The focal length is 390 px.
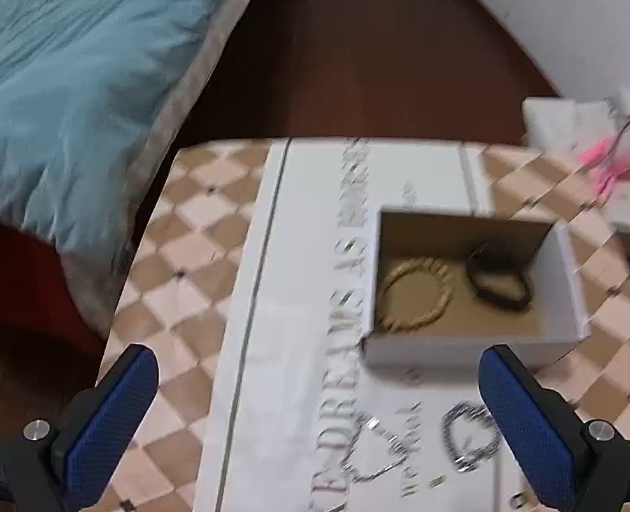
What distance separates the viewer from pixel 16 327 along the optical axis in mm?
839

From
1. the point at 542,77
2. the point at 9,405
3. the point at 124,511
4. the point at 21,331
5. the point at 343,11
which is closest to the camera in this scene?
the point at 124,511

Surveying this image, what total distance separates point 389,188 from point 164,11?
20.99 inches

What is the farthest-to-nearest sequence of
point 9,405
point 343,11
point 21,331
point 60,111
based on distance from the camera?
1. point 343,11
2. point 21,331
3. point 9,405
4. point 60,111

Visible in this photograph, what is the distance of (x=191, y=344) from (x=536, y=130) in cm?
93.7

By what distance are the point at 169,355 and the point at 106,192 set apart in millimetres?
203

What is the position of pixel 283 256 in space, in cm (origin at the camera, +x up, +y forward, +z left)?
(-0.1, 39.4, 3.2)

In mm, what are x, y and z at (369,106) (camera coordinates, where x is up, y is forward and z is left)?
(500, 1239, -185)

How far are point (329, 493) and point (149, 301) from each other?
0.825 feet

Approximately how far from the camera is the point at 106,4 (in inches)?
24.44

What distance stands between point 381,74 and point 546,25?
690mm

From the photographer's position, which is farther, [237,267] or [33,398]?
[33,398]

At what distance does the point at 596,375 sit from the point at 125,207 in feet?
1.92

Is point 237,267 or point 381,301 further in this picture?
point 237,267

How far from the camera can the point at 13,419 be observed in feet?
2.31

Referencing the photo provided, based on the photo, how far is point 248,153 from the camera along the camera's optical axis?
0.48m

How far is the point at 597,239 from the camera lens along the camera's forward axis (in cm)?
37.2

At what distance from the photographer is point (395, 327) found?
1.108 ft

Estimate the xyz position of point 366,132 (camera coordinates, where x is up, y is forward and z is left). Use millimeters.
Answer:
(384, 1168, -161)

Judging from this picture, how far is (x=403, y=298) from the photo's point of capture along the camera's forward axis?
0.35m

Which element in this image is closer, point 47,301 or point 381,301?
point 381,301

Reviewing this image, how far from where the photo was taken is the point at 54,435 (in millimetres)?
63

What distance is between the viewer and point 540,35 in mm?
1141
